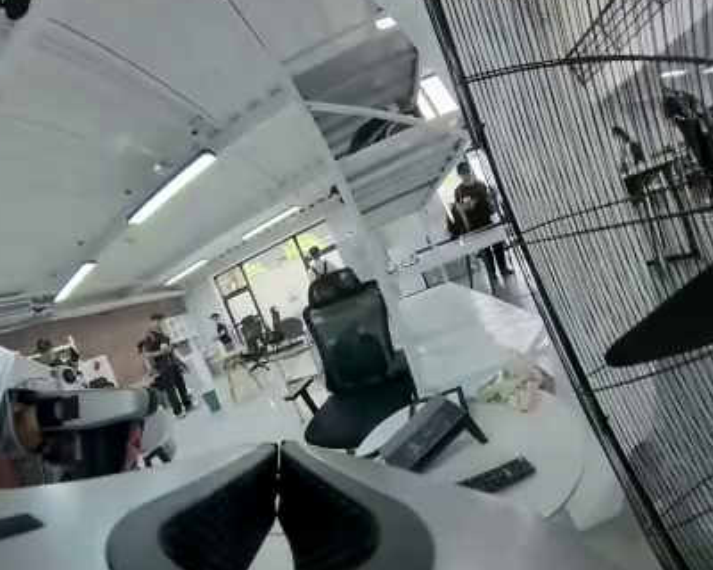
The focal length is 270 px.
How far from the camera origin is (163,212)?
301.0 centimetres

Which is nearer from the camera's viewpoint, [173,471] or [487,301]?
[173,471]

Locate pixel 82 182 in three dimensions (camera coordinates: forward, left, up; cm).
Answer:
(166.9, 250.5, 109.5)

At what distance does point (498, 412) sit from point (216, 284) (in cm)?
464.6

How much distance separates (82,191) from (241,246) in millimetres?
2768

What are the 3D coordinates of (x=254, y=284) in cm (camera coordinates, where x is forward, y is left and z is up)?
(432.6, 172.0, 3.5)

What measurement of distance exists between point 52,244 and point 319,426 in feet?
12.59

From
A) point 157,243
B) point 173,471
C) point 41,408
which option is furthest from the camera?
point 157,243

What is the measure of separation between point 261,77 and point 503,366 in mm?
2651

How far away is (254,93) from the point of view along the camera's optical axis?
208.6 centimetres

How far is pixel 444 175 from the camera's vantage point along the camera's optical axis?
63.43 inches

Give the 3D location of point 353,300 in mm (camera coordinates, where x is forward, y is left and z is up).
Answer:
(1535, 13, -85)

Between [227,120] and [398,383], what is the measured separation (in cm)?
269.8

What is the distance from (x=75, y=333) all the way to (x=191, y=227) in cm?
284.4

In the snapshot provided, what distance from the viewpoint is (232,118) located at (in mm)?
2232

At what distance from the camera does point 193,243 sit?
13.589ft

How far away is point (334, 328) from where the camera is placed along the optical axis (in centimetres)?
156.2

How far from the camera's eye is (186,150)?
2.26 meters

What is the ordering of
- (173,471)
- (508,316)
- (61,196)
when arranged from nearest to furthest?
1. (173,471)
2. (508,316)
3. (61,196)

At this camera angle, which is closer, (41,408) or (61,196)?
(41,408)

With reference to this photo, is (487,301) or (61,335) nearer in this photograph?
(487,301)

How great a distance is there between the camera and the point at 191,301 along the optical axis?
427.1cm

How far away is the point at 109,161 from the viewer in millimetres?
1709
